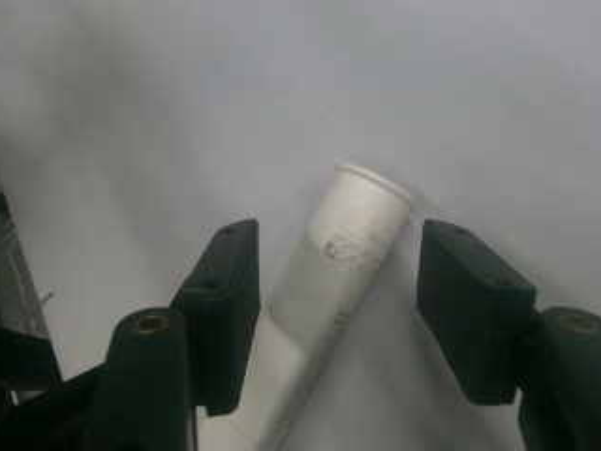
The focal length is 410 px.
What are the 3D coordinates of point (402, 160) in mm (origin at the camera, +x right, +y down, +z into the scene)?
(33, -21, 133)

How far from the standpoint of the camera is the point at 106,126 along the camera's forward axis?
18.1 centimetres

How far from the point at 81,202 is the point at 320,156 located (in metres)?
0.107

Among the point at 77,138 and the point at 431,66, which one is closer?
the point at 431,66

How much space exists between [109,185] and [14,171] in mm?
62

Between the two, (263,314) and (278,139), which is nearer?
(263,314)

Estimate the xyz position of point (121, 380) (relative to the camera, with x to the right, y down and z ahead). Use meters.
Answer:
(-0.024, 0.021, 0.054)

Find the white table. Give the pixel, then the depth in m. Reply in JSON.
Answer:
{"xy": [556, 113], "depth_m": 0.121}

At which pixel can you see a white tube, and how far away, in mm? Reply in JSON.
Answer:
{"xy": [325, 301], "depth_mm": 108}

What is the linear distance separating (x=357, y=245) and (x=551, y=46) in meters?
0.089

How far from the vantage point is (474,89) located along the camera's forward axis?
131 millimetres

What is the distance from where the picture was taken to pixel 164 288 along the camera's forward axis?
150 mm

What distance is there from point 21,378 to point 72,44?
250 mm

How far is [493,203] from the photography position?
4.73 inches

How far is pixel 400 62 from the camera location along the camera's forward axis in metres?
0.142

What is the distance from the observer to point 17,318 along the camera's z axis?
1.046m

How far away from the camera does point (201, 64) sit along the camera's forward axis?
0.171m

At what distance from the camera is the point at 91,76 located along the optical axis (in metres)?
0.192

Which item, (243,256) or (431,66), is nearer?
(243,256)
